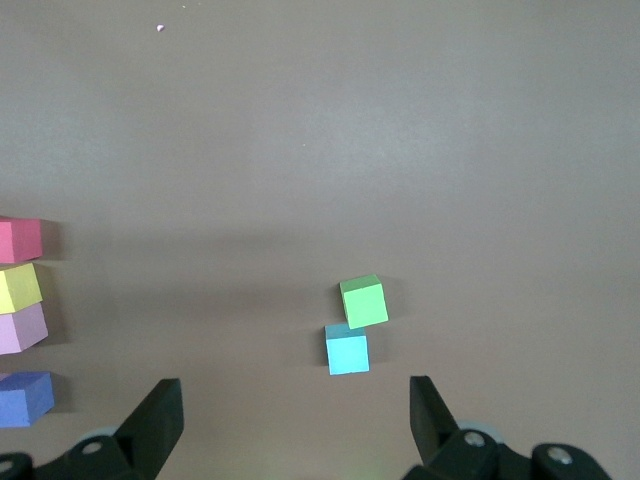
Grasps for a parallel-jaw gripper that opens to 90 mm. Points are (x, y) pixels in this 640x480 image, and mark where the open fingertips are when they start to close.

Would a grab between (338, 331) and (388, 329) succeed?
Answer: No

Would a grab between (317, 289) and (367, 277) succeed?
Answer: No

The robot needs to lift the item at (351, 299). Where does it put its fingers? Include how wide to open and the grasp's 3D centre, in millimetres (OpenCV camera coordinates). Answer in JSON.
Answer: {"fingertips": [[338, 305], [387, 294]], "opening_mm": 79, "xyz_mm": [63, 91, 604]}

